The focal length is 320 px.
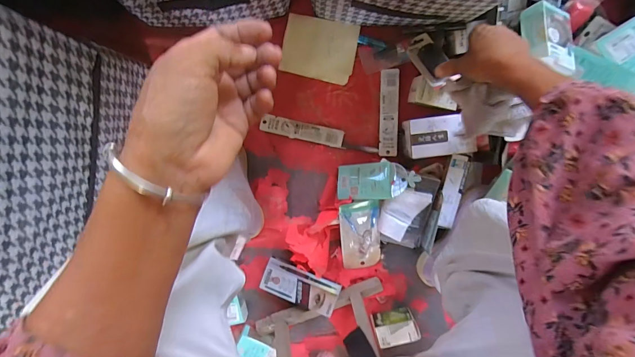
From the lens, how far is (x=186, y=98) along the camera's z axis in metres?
0.176

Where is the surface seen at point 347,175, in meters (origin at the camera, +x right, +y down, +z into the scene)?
(0.060, -0.006, 0.648)

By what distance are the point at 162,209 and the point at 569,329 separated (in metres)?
0.287

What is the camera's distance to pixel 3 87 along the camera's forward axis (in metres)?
0.344

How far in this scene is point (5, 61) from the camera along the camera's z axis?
0.344 meters

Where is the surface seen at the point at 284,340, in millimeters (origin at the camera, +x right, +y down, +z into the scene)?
(-70, 342, 676)

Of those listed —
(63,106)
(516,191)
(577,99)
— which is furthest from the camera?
(63,106)

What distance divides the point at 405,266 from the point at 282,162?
34.6cm

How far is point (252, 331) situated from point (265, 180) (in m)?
0.342

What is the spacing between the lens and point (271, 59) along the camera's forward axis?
218 mm

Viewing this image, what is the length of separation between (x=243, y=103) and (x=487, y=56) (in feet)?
0.948

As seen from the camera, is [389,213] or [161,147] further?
[389,213]

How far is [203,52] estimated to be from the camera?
0.184 meters

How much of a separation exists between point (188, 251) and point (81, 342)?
0.162 metres

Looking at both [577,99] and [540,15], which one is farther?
[540,15]

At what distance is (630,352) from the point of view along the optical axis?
0.513 ft

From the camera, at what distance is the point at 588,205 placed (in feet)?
0.787

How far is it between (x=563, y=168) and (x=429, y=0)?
1.048ft

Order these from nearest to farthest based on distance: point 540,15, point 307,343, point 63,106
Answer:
point 63,106 < point 540,15 < point 307,343

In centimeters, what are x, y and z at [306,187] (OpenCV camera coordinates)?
(-2.3, 2.0, 67.7)

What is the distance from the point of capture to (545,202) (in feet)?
0.881

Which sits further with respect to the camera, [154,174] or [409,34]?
[409,34]

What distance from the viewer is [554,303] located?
22.6 cm
